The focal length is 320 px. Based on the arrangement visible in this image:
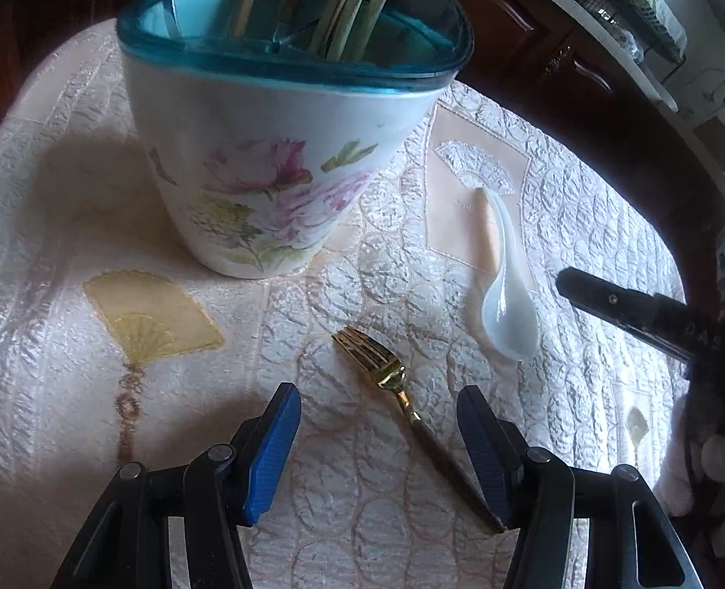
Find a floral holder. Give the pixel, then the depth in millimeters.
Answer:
[272, 144], 72 millimeters

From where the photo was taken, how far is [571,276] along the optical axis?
0.16 metres

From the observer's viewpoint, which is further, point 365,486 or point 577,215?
point 577,215

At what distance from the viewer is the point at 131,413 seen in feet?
0.34

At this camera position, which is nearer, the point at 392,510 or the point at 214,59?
the point at 214,59

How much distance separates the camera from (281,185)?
88mm

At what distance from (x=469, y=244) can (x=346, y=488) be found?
0.17m

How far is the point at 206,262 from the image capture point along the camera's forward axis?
14.0cm

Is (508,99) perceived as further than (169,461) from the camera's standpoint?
Yes

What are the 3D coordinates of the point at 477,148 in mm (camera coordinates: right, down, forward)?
(94, -123, 239)

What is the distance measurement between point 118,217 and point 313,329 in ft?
0.41

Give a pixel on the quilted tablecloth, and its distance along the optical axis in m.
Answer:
(330, 549), 0.108 m

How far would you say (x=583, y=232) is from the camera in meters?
0.28

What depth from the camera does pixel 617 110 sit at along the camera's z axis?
0.64 metres

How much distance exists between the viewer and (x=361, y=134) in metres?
0.08

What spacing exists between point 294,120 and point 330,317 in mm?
106

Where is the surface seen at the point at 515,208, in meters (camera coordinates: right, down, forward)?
(0.131, -0.076, 0.252)

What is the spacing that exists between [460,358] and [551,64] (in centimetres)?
89.4

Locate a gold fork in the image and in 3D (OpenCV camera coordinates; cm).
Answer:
(389,386), at (1.3, 4.4, 15.2)

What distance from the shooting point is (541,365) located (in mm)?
196
